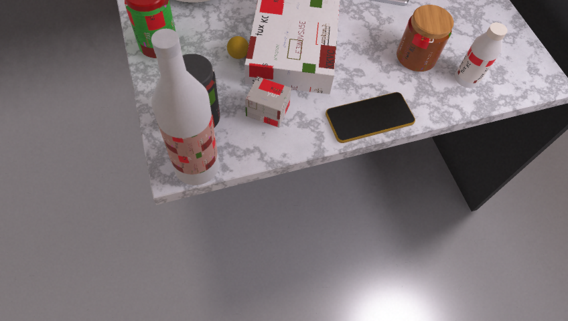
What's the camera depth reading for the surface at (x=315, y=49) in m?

0.829 m

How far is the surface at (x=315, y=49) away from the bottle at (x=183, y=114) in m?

0.345 m

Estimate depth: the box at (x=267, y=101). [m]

0.771 m

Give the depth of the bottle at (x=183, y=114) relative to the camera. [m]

0.577 m

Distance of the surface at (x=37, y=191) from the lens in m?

1.388 m

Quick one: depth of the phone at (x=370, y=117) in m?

0.822 m

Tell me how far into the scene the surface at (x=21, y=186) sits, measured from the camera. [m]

1.393 m

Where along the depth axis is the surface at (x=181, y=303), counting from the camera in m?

1.251 m

